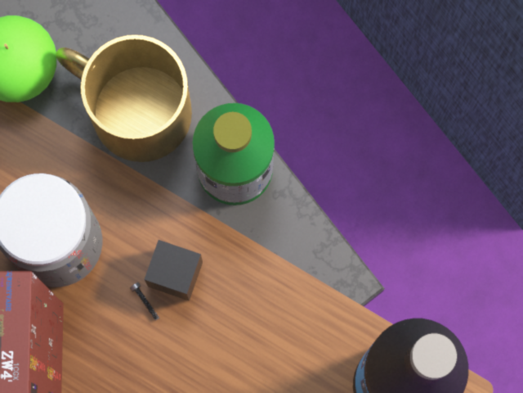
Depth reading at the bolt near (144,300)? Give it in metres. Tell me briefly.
Somewhere near 1.40 m.

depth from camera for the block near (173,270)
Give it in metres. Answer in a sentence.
I'd estimate 1.36 m.

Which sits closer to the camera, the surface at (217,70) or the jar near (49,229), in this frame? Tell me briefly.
The jar near (49,229), I think.

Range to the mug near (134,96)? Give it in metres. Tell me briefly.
About 1.44 m from the camera.

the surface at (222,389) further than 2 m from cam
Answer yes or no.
no

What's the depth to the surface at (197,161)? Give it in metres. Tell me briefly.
Depth: 1.33 m.

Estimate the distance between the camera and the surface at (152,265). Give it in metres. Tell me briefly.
Roughly 1.37 m from the viewpoint.

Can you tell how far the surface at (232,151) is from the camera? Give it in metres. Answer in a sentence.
The depth is 1.29 m.

